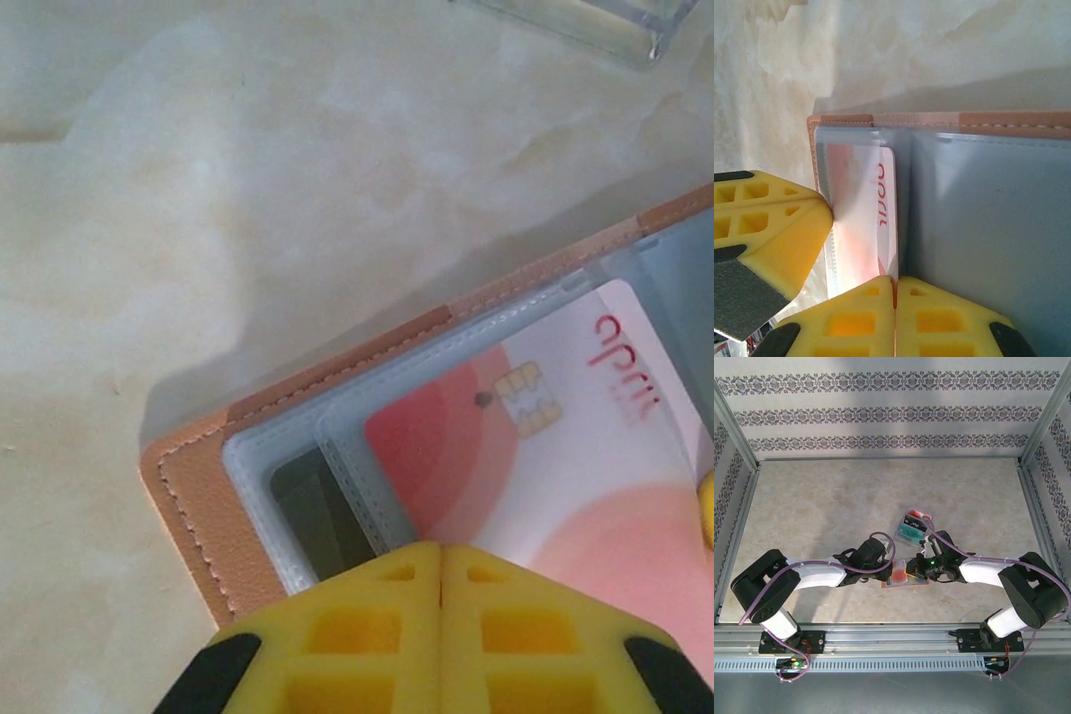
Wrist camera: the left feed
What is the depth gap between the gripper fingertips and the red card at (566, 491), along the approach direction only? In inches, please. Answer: Around 0.5 inches
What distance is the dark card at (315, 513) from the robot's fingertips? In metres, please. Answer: Around 0.022 metres
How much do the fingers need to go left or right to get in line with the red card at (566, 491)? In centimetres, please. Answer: Right: 2.2 centimetres
